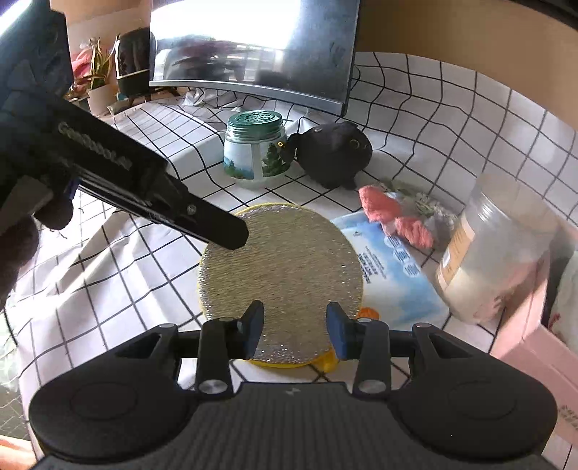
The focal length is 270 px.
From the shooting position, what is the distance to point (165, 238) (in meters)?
0.256

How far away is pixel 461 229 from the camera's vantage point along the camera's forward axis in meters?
0.173

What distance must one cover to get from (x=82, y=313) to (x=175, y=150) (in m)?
0.238

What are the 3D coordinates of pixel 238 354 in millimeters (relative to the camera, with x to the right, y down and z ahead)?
(-20, 39, 90)

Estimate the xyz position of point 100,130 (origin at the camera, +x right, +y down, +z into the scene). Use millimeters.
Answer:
(-70, -41, 71)

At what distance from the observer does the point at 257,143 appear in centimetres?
27.9

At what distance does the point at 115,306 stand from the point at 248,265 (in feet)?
0.477

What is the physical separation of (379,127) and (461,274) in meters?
0.251

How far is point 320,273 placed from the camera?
5.79 inches

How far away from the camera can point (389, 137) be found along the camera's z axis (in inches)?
12.77

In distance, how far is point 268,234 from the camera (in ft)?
0.475

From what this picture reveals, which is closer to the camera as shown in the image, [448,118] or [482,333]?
[482,333]

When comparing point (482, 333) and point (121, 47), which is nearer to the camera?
point (482, 333)

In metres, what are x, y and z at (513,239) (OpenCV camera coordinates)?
(0.140, -0.004, 0.129)

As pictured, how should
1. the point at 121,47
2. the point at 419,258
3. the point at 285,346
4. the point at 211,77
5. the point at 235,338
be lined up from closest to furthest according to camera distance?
the point at 235,338 → the point at 285,346 → the point at 419,258 → the point at 211,77 → the point at 121,47

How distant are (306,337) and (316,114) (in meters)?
0.354

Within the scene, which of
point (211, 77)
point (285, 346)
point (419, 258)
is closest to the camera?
point (285, 346)

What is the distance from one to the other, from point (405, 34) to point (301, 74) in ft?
0.547

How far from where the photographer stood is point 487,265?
0.150 m

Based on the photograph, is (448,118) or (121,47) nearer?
(448,118)

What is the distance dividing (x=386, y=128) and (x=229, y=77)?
0.279 metres

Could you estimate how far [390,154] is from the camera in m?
0.317

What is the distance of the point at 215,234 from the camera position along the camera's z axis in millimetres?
136
